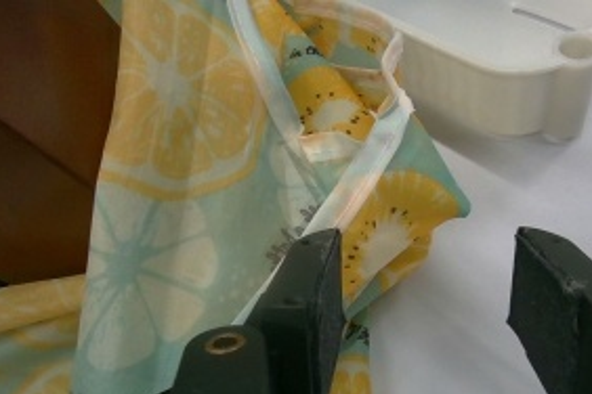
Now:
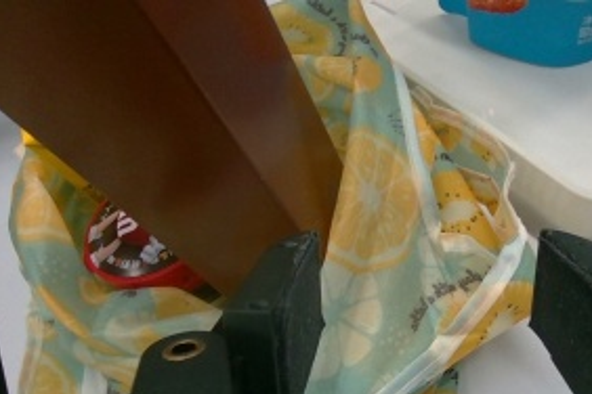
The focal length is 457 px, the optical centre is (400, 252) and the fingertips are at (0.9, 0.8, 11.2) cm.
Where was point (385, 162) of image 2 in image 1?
[192, 35]
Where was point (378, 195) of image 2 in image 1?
[187, 83]
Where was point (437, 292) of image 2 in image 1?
[308, 219]
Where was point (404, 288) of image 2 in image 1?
[250, 217]
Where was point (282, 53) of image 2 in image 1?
out of view
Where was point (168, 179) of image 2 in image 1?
out of view
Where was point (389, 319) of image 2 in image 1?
[229, 264]
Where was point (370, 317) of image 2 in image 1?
[199, 264]
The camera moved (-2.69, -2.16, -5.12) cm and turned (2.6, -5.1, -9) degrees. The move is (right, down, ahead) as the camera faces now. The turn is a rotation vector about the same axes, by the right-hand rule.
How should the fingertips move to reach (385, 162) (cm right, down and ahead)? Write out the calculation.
Same point in image 1: (192, 35)
Lens distortion: small
Corrected for the turn = (192, 35) rotated by (-2.6, 5.1, 9) degrees = (275, 41)
Shift in y = 41 − 162 = -121 px
Pixels from centre = 41 − 252 = -211 px
Depth = (focal length × move down − pixels from centre × move ahead) / shift = (457 × (-2.16) − (-211) × (-5.12)) / (-121) = (-987.12 − 1080.32) / (-121) = -2067.44 / (-121) = 17.1 cm
Right of the camera = (x − centre x) × depth / focal length = (385 − 400) × 17.1 / 457 = -0.6 cm
Down from the camera = (y − centre y) × depth / focal length = (162 − 252) × 17.1 / 457 = -3.4 cm
Offset = (right, down, depth) − fingertips = (-0.6, -3.4, 17.1) − (0.9, 0.8, 11.2) = (-1.5, -4.2, 5.9) cm
Between the fingers? no
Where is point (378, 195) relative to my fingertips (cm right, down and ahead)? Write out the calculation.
Same point in image 1: (187, 83)
Lens distortion: small
Corrected for the turn = (187, 83) rotated by (-2.6, 5.1, 9) degrees = (263, 85)
Shift in x = 263 − 378 = -115 px
Pixels from centre = 263 − 400 = -137 px
Depth = (focal length × move right − pixels from centre × move ahead) / shift = (457 × (-2.69) − (-137) × (-5.12)) / (-115) = (-1229.33 − 701.44) / (-115) = -1930.77 / (-115) = 16.8 cm
Right of the camera = (x − centre x) × depth / focal length = (378 − 400) × 16.8 / 457 = -0.8 cm
Down from the camera = (y − centre y) × depth / focal length = (195 − 252) × 16.8 / 457 = -2.1 cm
Offset = (right, down, depth) − fingertips = (-0.8, -2.1, 16.8) − (0.9, 0.8, 11.2) = (-1.7, -2.9, 5.6) cm
Between the fingers? no
